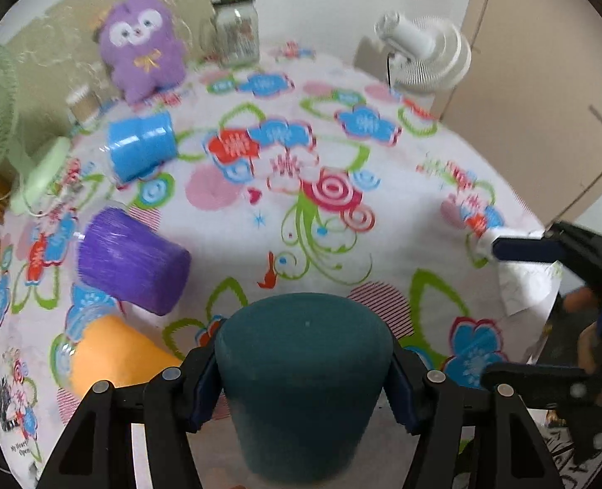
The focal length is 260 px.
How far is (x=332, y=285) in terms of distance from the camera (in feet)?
0.64

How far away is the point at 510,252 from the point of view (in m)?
0.14

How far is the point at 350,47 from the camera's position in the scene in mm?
615

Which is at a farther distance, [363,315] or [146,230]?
[146,230]

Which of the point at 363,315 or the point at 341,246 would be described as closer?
the point at 363,315

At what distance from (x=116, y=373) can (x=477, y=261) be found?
0.984 ft

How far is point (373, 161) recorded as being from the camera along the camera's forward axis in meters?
0.26

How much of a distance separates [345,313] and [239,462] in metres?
0.15

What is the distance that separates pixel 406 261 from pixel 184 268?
0.18 metres

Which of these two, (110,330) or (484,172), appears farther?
(484,172)

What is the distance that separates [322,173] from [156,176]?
0.592 feet

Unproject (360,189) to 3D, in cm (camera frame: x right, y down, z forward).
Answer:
(5.7, -5.3, 23.8)

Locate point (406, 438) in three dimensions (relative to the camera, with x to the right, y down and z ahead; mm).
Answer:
(79, 142, 137)

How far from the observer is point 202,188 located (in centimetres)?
23.6

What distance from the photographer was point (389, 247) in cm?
21.1

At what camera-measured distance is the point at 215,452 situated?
13.2cm

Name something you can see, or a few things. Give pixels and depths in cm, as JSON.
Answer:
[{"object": "flowered table", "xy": [341, 225], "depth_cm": 21.9}, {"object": "dark teal cup", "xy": [303, 367], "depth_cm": 7.0}]

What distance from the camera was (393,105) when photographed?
1.051 feet
